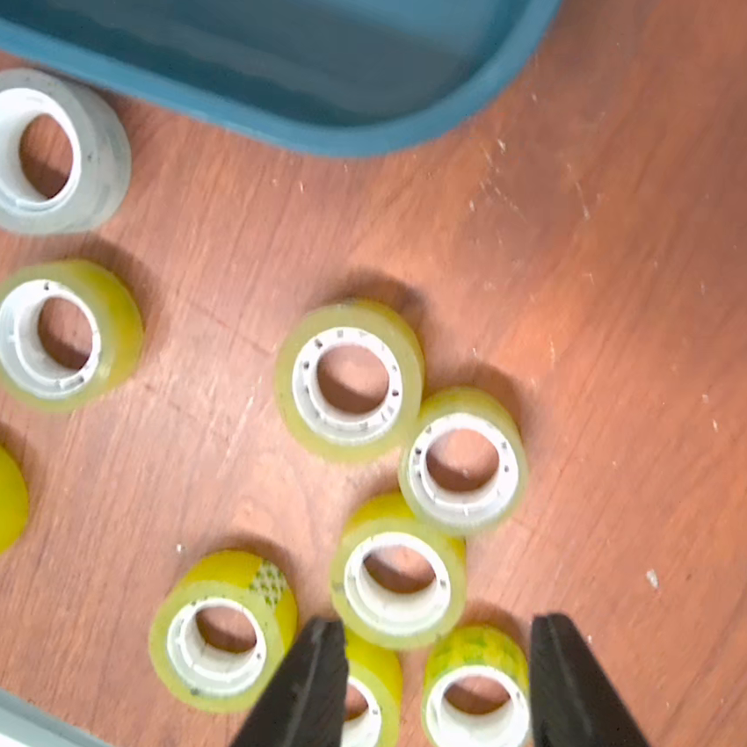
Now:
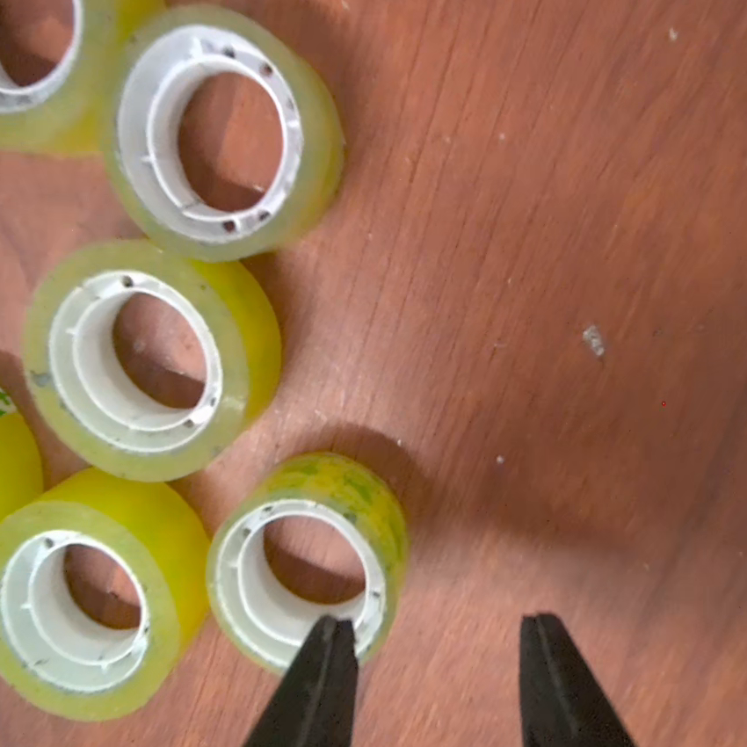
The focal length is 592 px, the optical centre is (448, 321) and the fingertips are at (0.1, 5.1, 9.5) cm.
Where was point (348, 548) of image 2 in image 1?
[504, 690]
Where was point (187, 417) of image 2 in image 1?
[418, 613]
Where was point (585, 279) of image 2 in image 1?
[651, 545]
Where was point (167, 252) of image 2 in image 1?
[427, 527]
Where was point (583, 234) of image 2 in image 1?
[653, 521]
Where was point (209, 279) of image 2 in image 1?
[450, 544]
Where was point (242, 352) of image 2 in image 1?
[461, 584]
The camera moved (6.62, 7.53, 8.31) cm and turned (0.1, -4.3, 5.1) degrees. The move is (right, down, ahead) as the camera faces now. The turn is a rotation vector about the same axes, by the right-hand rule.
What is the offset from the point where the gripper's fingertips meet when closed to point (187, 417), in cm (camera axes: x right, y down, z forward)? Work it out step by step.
In image 1: (418, 613)
Lens distortion: small
Without the rotation = (418, 613) rotated by (-0.1, 4.3, -5.1) degrees = (489, 614)
Shift in x = 489 - 187 = 302 px
Pixels from centre = 489 - 448 = 41 px
Depth = (focal length × move right - pixels from centre × move ahead) / shift = (592 × 6.62 - 41 × 8.31) / 302 = (3919.04 - 340.71) / 302 = 3578.33 / 302 = 11.8 cm
Right of the camera = (x - centre x) × depth / focal length = (187 - 448) × 11.8 / 592 = -5.2 cm
Down from the camera = (y - centre y) × depth / focal length = (417 - 321) × 11.8 / 592 = 1.9 cm
Offset = (right, down, depth) - fingertips = (-5.2, 1.9, 11.8) - (0.1, 5.1, 9.5) = (-5.3, -3.2, 2.3) cm
Between the fingers? no
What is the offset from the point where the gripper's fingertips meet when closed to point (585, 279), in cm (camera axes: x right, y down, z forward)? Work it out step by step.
In image 1: (651, 545)
Lens distortion: small, but non-square pixels can throw off triangulation
Depth ≈ 12.1 cm
Right of the camera = (x - centre x) × depth / focal length = (585 - 448) × 12.1 / 592 = 2.8 cm
Down from the camera = (y - centre y) × depth / focal length = (279 - 321) × 12.1 / 592 = -0.9 cm
Offset = (right, down, depth) - fingertips = (2.8, -0.9, 12.1) - (0.1, 5.1, 9.5) = (2.7, -6.0, 2.6) cm
Between the fingers? no
